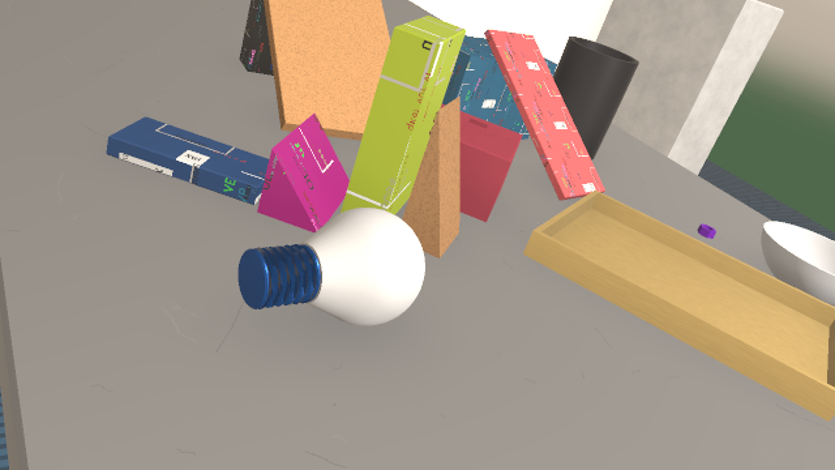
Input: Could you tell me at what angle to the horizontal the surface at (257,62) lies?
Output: 90°.
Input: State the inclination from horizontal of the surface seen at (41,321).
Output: 0°.
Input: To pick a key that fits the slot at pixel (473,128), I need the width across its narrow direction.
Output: 0.014 m.
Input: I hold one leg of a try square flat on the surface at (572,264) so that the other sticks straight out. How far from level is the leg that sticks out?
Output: 0°.
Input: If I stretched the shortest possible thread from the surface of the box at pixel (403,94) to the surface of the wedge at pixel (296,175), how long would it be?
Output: 0.005 m.
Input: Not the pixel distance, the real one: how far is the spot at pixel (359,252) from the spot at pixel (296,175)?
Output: 0.114 m.
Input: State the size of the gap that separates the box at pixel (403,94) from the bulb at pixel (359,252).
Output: 0.062 m.
